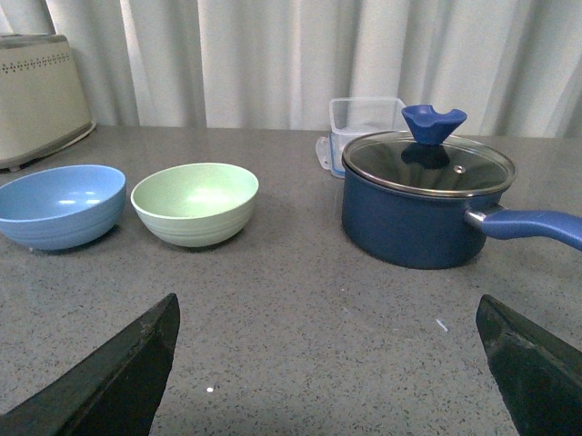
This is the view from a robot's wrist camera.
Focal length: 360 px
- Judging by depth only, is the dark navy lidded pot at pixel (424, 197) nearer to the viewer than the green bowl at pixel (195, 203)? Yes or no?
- yes
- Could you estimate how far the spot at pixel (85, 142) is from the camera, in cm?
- approx. 70.1 cm
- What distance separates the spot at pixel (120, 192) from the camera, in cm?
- approx. 38.6 cm
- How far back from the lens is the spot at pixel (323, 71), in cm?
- approx. 69.5 cm
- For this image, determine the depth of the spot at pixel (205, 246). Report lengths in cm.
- approx. 39.1 cm
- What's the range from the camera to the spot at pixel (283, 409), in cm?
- approx. 23.5 cm
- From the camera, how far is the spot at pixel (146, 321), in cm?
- approx. 8.5 cm
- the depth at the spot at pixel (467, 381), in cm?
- approx. 25.1 cm
